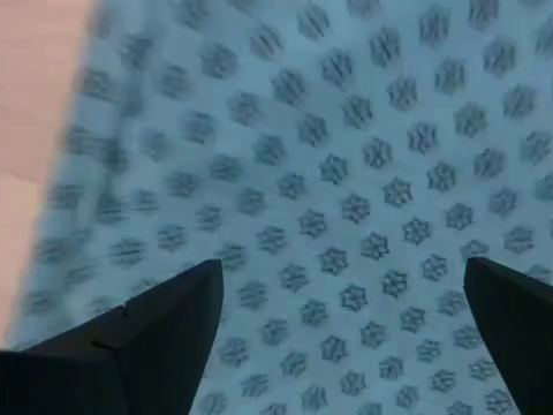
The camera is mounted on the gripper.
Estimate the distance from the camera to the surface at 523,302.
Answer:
Approx. 3.0 inches.
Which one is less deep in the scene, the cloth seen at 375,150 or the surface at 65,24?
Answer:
The cloth seen at 375,150.
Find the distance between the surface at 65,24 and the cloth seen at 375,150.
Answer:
Approx. 5.1 inches.
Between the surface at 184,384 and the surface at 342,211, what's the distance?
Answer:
Approx. 3.1 inches.
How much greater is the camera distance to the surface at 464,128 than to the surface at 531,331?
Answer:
Approx. 2.0 inches.
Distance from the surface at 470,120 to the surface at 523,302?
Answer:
Approx. 2.8 inches.
